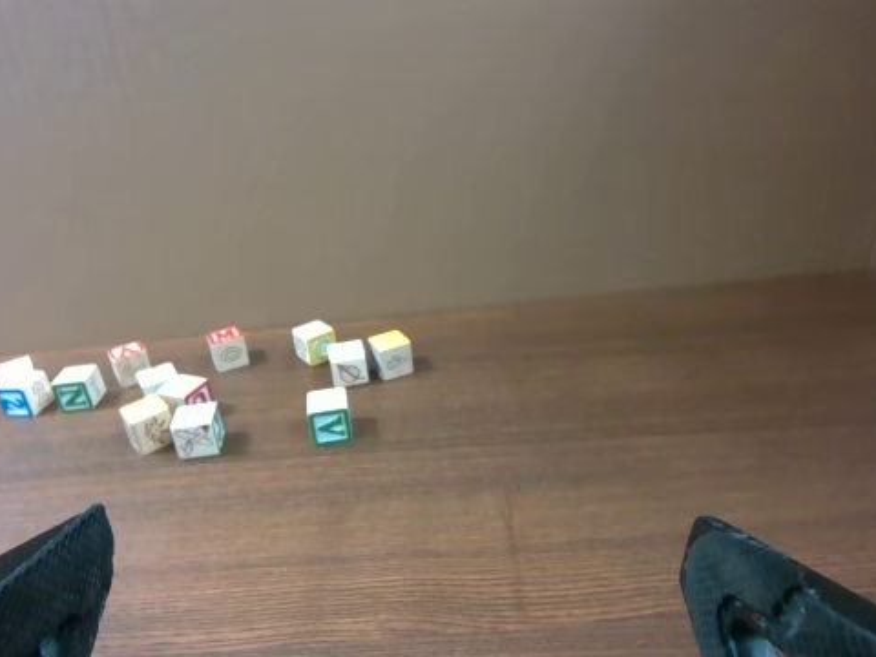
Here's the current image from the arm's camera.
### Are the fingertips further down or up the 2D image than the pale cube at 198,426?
down

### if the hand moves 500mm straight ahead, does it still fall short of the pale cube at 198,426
no

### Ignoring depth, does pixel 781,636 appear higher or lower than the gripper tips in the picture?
lower

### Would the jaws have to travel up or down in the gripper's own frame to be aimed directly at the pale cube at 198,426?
down

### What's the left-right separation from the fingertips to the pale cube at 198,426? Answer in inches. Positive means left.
5.8

